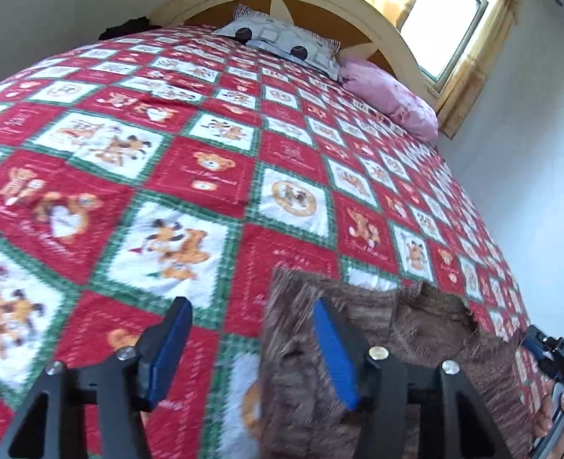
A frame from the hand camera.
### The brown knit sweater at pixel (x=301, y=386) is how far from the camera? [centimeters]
Roughly 13.3 cm

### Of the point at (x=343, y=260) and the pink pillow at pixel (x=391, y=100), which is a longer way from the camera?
The pink pillow at pixel (x=391, y=100)

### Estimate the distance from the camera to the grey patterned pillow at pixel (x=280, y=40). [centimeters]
Roughly 100.2 cm

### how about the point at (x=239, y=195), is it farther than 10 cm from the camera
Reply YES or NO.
YES

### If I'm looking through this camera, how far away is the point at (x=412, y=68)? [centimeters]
Roughly 127.4 cm

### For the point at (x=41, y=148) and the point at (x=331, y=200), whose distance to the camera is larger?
The point at (x=331, y=200)

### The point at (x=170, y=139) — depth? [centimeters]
Roughly 25.7 cm

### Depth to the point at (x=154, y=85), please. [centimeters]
Roughly 34.9 cm

